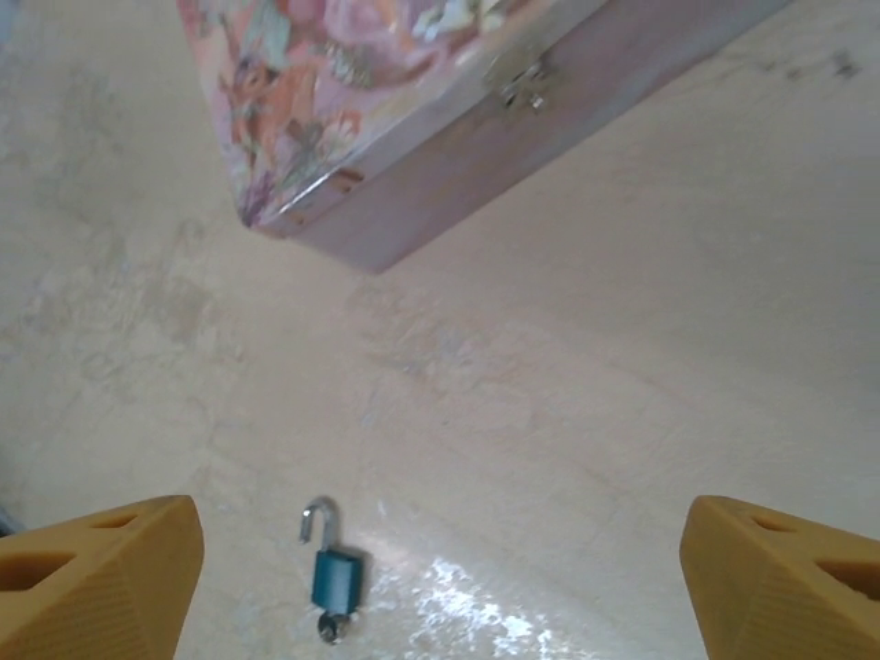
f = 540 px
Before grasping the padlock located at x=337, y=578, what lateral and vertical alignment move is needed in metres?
0.049 m to the left, 0.150 m down
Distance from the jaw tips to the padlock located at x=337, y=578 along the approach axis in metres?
0.106 m
